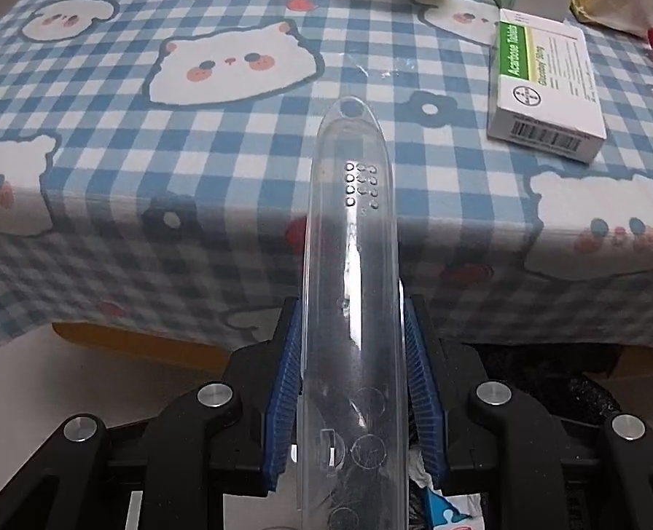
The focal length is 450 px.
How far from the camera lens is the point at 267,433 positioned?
74 millimetres

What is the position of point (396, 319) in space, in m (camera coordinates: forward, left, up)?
(0.133, -0.021, -0.017)

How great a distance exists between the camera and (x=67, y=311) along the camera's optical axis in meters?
0.333

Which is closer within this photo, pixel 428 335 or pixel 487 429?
pixel 487 429

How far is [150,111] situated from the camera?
0.735 feet

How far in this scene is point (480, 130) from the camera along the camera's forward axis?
21.6cm

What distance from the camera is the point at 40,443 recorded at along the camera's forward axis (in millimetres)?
553

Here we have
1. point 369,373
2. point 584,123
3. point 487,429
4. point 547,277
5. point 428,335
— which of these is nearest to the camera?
point 487,429

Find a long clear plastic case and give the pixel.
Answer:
[350,311]

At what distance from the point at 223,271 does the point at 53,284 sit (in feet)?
0.518

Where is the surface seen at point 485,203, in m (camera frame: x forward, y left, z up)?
(0.193, -0.072, 0.027)

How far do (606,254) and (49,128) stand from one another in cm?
31.5

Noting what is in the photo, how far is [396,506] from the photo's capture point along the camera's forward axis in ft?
0.356

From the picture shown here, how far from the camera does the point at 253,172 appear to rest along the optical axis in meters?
0.202

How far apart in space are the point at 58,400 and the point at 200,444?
681 mm

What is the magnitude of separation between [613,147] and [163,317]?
0.310 meters

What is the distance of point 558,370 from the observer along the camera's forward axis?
1.140ft

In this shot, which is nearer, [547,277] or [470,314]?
[547,277]
